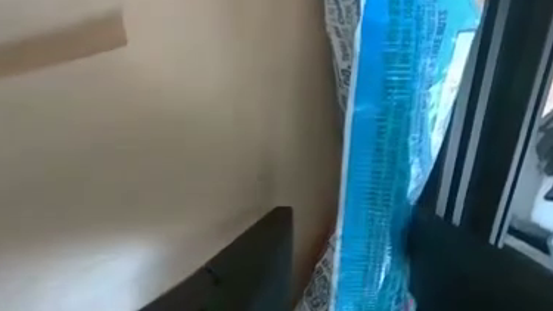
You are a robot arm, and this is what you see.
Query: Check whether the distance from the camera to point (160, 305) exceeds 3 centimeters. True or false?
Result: True
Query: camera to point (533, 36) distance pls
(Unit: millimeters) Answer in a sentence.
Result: Point (533, 36) appears at a camera distance of 137 millimeters.
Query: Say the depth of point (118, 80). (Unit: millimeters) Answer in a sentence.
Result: In this image, the depth of point (118, 80) is roughly 71 millimeters.
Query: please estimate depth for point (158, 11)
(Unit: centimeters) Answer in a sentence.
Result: Point (158, 11) sits 7.1 centimeters from the camera.
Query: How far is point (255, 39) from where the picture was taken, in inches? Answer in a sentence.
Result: Point (255, 39) appears at a camera distance of 3.4 inches.
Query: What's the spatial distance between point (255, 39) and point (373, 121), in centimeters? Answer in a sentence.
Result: The Euclidean distance from point (255, 39) to point (373, 121) measures 2.6 centimeters.
